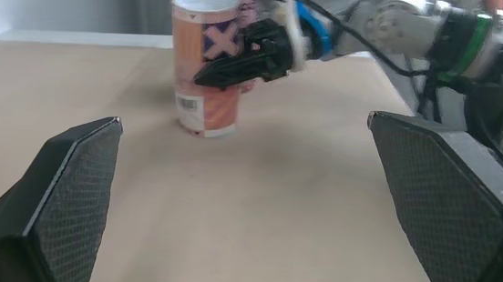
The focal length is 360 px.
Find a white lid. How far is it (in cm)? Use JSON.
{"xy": [198, 2], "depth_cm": 35.7}
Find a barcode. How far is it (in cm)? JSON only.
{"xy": [189, 105], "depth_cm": 38.1}
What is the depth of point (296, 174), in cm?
34.0
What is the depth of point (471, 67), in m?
0.336
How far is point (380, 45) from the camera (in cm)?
36.2
